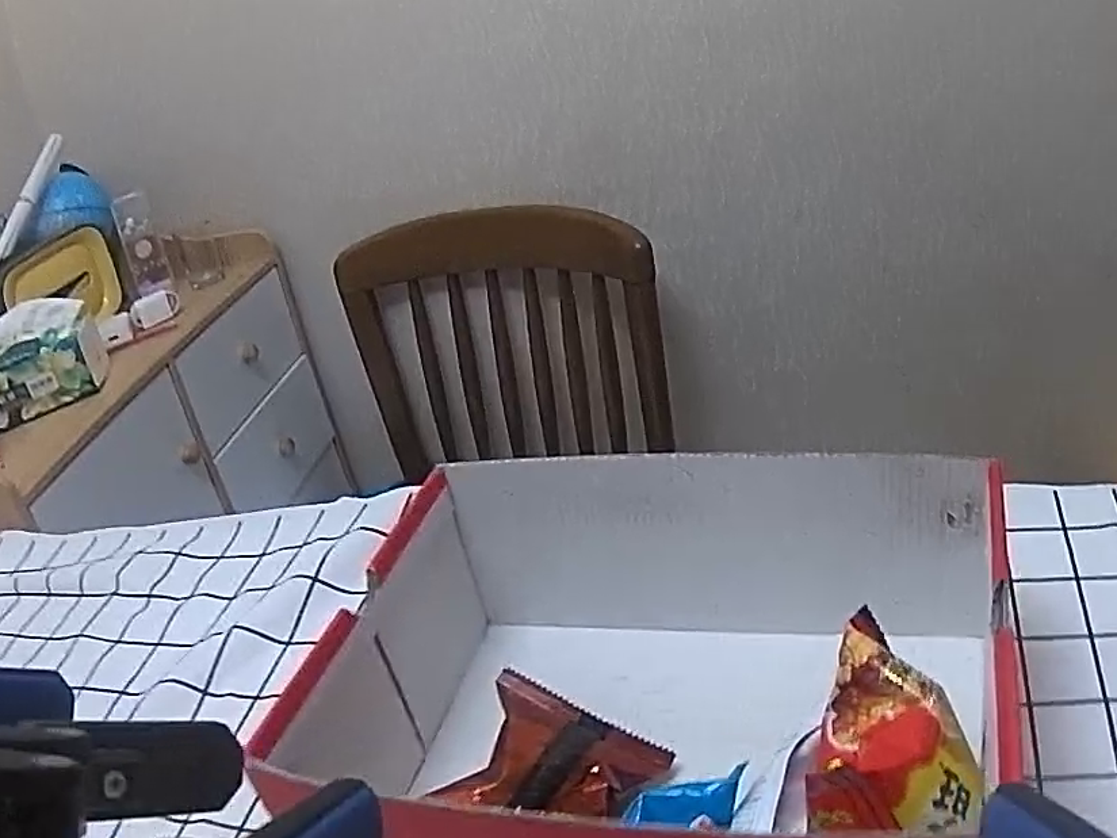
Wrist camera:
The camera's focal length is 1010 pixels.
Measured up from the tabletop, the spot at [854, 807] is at 3.2in.
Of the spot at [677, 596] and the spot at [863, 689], the spot at [677, 596] is lower.
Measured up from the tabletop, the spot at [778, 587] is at 1.1in.
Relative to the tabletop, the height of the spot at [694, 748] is 0.0in.
